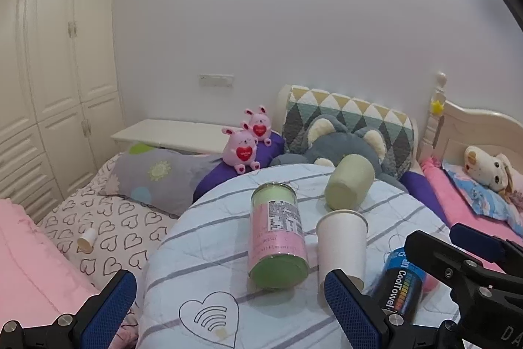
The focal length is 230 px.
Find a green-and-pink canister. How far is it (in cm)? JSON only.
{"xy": [277, 257], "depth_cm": 21.5}
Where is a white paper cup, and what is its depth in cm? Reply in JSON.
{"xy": [341, 231], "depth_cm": 24.1}
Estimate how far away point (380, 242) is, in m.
0.298
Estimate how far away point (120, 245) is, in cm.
84.8
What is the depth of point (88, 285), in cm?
52.5
